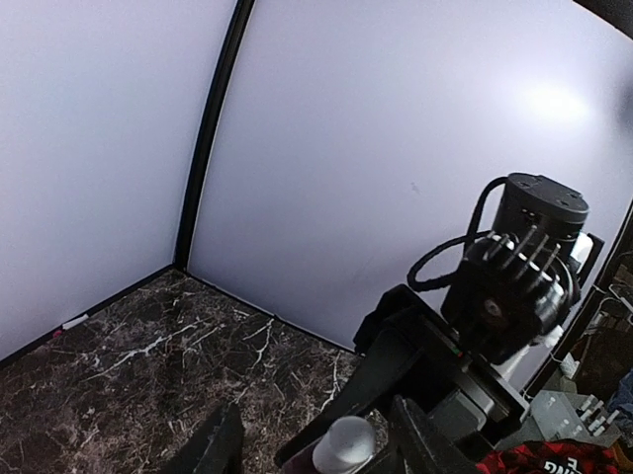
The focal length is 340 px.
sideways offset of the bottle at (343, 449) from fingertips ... right by 9 mm
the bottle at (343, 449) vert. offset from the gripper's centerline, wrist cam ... down by 11 mm
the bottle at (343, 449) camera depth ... 92 mm
